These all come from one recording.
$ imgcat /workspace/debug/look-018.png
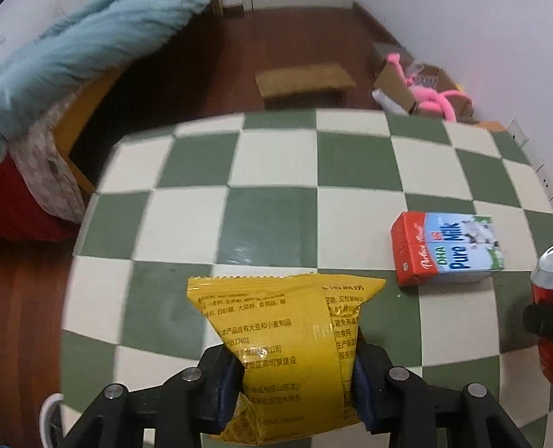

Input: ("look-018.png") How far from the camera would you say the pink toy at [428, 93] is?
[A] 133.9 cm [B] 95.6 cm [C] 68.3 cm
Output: C
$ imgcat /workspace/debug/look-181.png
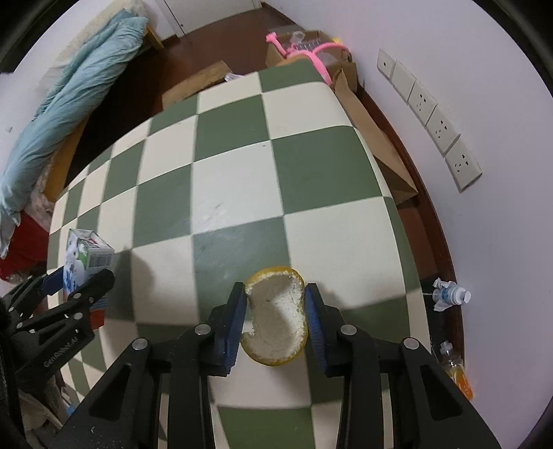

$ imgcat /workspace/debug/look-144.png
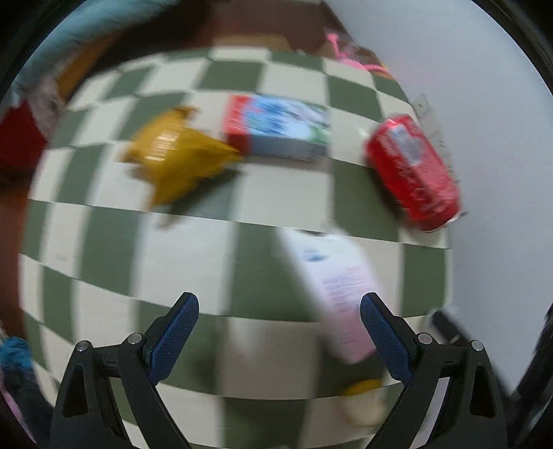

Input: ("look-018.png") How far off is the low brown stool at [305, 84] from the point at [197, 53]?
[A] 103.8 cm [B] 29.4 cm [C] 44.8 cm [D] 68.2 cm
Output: A
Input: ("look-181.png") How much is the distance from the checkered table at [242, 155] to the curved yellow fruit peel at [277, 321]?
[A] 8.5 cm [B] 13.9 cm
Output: B
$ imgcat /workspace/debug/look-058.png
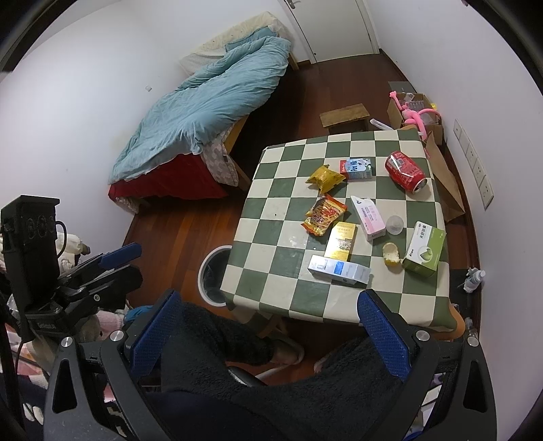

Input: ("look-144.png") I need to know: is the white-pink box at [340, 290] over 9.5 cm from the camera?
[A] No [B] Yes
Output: B
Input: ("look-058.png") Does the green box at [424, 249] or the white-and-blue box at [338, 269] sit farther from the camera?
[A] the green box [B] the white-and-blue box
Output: B
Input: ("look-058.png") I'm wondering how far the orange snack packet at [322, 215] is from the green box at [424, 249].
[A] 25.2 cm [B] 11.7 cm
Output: A
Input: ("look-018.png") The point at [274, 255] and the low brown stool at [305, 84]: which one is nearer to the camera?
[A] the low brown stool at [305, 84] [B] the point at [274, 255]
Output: B
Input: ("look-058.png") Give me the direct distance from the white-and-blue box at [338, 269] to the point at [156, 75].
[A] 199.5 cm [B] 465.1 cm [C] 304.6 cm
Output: C
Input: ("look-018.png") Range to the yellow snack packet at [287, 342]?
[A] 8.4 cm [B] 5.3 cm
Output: A
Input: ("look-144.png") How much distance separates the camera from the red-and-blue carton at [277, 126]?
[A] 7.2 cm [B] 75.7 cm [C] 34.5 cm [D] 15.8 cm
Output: D
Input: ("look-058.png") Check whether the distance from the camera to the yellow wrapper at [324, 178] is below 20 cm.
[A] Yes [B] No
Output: B
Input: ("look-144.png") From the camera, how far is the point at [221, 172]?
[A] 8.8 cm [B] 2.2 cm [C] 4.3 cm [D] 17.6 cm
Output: D
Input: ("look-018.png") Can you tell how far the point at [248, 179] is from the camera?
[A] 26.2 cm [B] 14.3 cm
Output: A
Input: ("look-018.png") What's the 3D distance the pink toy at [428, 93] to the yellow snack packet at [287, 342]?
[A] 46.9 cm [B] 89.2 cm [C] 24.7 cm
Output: B
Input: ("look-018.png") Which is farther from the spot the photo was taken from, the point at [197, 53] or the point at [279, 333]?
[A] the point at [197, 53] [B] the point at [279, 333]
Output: A
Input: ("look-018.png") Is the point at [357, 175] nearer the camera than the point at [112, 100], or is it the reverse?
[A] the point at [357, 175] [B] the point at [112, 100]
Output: A
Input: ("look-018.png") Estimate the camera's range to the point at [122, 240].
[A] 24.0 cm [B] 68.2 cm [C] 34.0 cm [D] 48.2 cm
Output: A
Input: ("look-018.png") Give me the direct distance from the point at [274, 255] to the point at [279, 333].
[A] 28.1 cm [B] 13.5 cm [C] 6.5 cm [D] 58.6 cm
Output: B
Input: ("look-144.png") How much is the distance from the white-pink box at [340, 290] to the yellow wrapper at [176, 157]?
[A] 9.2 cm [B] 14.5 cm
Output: B
